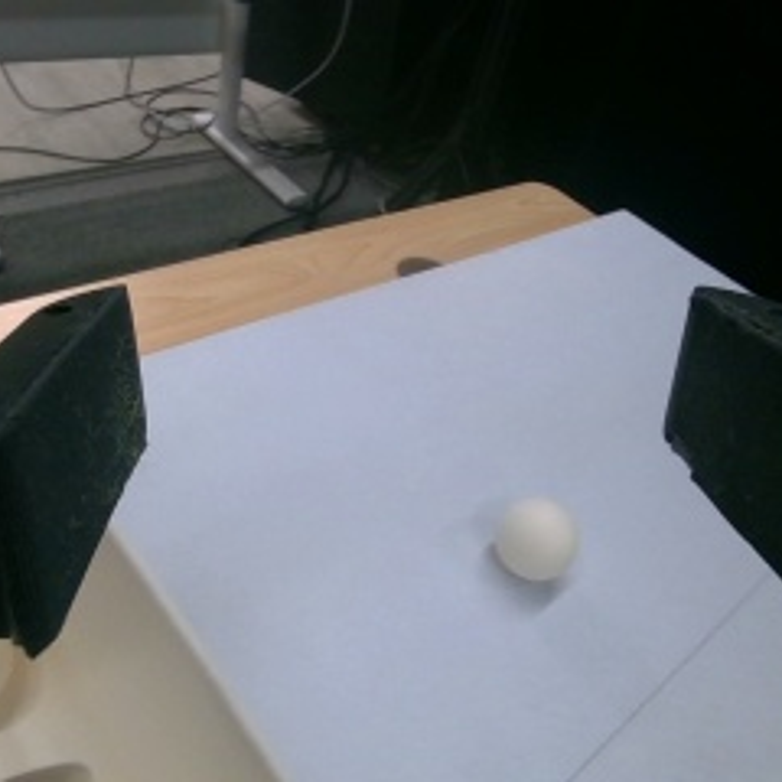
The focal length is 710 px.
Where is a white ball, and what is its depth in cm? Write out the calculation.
Location: (535, 535)
Edge pixels: (528, 578), (547, 499)
Span in the image = √((547 − 528)² + (578 − 499)²) = 81 px
True span ≈ 3.9 cm
Distance from the camera = focal length × true span / span in the image = 710 × 3.9 / 81 = 34.2 cm
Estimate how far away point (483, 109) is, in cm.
157.8
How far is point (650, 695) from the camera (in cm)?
32.0
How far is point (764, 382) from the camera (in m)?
0.089
